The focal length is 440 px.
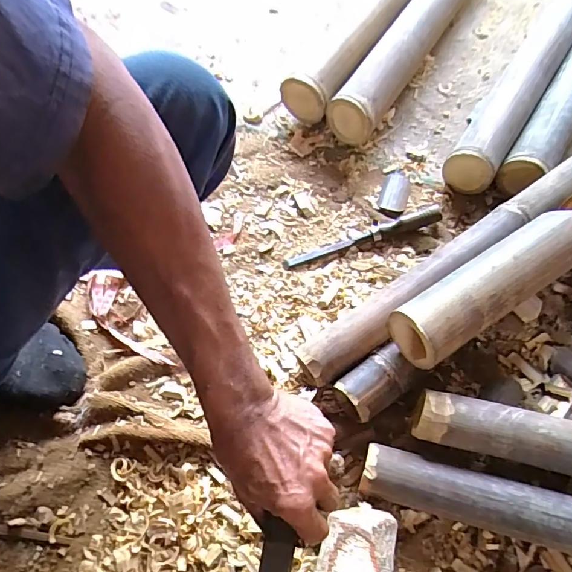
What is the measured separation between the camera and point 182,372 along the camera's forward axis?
22.15 inches

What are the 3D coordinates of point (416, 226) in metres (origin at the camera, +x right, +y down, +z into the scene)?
(0.193, -0.084, 0.656)

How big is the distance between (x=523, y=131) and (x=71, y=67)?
656 mm

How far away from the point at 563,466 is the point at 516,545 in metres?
0.101

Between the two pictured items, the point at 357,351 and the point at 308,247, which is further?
the point at 308,247

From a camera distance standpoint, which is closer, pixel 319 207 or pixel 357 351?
pixel 357 351

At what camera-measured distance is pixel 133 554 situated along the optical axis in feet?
1.500

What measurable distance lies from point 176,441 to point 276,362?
0.507 ft

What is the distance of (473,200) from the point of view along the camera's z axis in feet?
2.292

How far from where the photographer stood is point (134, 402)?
542 millimetres

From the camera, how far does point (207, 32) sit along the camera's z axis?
3.031 ft

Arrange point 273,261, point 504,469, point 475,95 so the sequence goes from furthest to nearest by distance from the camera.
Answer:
point 475,95
point 273,261
point 504,469

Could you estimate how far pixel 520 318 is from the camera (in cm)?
58.9

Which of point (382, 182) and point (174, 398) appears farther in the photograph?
point (382, 182)

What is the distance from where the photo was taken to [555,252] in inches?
19.35

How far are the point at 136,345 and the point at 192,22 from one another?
0.653 metres

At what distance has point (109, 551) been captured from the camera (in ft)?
1.516

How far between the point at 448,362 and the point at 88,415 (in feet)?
1.486

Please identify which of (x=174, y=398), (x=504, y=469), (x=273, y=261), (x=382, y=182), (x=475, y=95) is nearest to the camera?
(x=504, y=469)

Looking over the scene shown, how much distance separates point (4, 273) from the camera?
36.6 centimetres

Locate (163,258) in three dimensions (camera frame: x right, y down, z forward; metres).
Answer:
(-0.082, -0.017, 0.315)

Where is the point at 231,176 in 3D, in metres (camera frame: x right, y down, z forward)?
(-0.081, -0.161, 0.710)

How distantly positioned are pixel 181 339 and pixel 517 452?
14.47 inches
